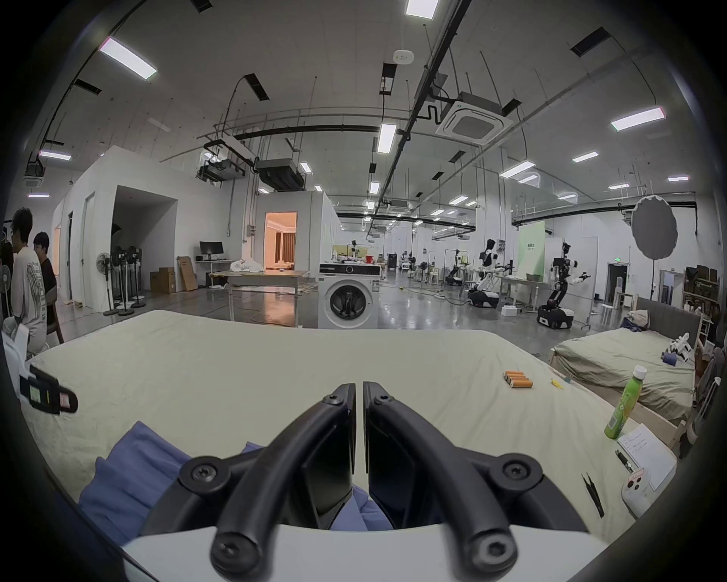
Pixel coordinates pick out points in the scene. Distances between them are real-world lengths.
Query: Report the point-to-point distance between the spot at (466,366) and the spot at (345,305).
Result: 1.68 meters
Query: Measure how far the spot at (324,203) and the spot at (436,211) are from each other.
Result: 4.20 meters
Query: How far does the spot at (324,203) lie from the point of view of this shot?
Result: 6.70 meters
Query: Compute the norm of the vector from the spot at (222,343) to the spot at (339,296).
Result: 1.46 meters
